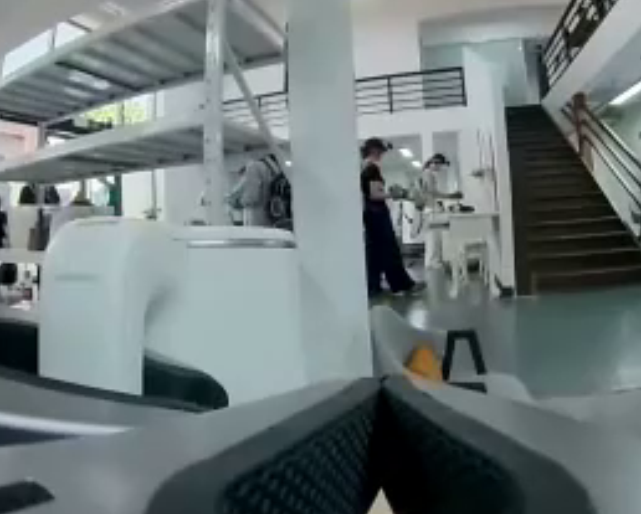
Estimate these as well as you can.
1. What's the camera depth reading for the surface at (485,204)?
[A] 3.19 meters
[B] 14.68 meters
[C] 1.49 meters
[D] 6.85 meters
[A] 3.19 meters
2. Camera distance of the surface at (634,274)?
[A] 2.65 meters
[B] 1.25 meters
[A] 2.65 meters
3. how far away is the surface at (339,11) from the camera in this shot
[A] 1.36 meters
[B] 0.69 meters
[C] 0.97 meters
[A] 1.36 meters
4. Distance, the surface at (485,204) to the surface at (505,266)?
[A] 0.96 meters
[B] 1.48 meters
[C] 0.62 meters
[C] 0.62 meters
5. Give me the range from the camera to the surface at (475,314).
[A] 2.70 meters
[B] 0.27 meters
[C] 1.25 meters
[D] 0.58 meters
[A] 2.70 meters
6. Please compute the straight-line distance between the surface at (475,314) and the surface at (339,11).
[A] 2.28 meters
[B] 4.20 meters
[A] 2.28 meters
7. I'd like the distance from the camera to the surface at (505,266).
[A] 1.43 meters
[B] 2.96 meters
[B] 2.96 meters
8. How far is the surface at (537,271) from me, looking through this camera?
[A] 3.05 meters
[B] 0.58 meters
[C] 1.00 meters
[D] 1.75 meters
[A] 3.05 meters
